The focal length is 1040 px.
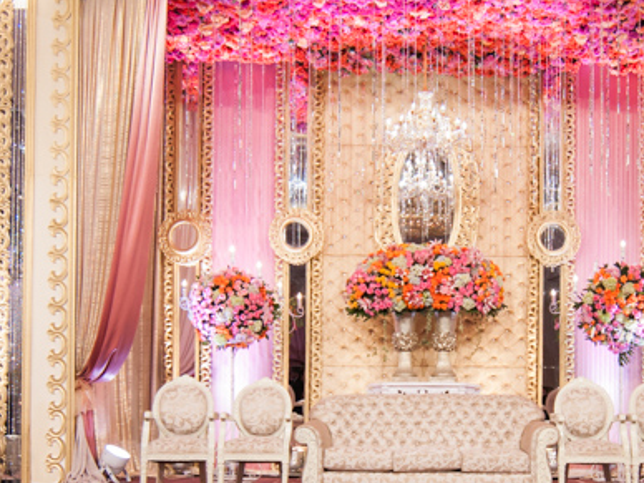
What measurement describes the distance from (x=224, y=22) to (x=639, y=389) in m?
4.15

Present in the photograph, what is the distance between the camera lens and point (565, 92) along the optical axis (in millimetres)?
8997

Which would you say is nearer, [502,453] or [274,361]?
[502,453]

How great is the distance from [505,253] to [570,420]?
8.56 ft

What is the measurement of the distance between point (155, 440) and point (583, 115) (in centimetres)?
468

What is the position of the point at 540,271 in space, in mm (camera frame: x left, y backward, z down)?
(-1876, -8803, 256)

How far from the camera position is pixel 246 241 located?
354 inches

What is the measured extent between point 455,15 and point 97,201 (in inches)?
116

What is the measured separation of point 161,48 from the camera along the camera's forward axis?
7320 millimetres

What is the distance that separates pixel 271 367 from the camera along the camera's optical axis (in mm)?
8834

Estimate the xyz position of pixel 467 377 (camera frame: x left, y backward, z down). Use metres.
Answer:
(-1.25, -8.79, 1.16)

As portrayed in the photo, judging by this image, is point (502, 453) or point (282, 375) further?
point (282, 375)

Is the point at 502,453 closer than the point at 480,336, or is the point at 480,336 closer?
the point at 502,453

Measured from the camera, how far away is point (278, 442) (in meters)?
6.66

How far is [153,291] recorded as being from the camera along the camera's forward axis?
29.2 feet

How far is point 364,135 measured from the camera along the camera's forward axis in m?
9.09

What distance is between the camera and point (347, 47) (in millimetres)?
8701

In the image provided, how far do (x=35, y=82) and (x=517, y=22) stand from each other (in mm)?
3569

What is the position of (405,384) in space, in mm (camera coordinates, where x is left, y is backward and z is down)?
(-673, -8202, 1134)

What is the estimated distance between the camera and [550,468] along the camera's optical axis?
642cm

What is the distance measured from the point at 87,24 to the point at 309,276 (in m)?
2.68
